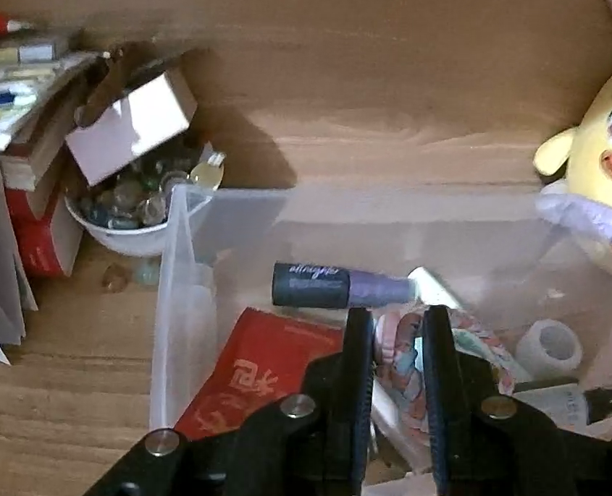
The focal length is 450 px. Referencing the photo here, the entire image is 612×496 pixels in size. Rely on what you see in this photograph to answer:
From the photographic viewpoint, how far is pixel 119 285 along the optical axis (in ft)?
0.902

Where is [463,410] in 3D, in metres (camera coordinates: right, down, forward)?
(0.029, 0.032, 0.078)

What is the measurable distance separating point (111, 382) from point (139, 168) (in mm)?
128

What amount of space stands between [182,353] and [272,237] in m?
0.094

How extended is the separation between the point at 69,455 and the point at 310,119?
279 millimetres

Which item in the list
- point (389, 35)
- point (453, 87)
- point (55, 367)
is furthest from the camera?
point (453, 87)

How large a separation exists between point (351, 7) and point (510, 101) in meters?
0.162

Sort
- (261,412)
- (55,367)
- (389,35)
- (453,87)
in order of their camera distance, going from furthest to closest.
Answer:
(453,87) → (389,35) → (55,367) → (261,412)

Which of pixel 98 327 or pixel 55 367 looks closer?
pixel 55 367

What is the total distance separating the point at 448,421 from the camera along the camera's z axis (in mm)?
76

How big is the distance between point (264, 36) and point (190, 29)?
5.1 centimetres

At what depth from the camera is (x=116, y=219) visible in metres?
0.242

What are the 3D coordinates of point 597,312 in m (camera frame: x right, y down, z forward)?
(0.188, 0.047, 0.245)

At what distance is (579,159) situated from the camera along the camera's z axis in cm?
30.7

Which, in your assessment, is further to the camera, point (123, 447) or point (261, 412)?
point (123, 447)

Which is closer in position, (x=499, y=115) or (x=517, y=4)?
(x=517, y=4)

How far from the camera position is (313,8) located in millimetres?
265

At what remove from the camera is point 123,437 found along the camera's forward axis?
0.686 ft

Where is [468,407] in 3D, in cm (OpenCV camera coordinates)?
(3.0, 3.2, 7.9)

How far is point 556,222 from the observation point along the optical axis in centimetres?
28.0

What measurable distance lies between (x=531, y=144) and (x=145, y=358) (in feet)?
1.193

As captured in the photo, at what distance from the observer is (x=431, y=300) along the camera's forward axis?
271 millimetres

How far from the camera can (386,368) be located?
4.62 inches
